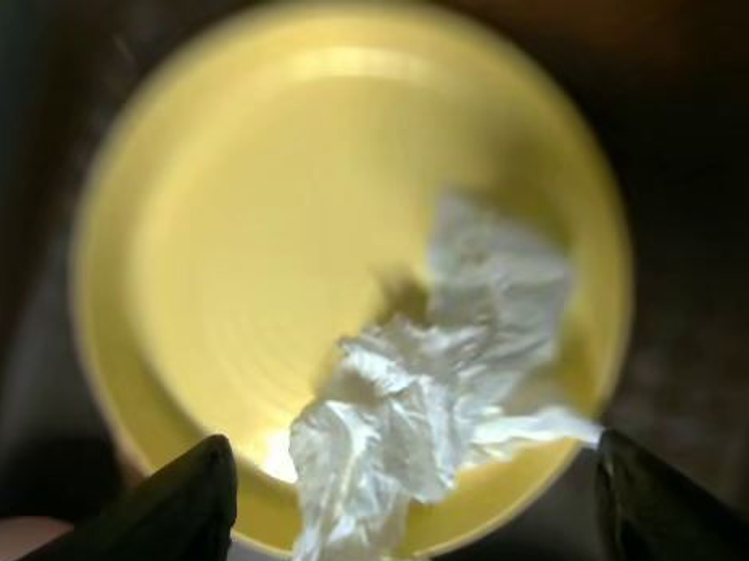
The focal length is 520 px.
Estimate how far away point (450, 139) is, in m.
0.180
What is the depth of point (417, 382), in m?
0.176
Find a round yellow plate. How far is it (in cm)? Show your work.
Pixel: (335, 110)
Edge pixels: (87, 365), (590, 134)
Size in the image = √((590 - 87)² + (365 - 134)²) = 554 px
True size ≈ 19.2 cm
Distance from the camera = focal length × true size / size in the image = 520 × 19.2 / 554 = 18.0 cm
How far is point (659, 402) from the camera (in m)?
0.183
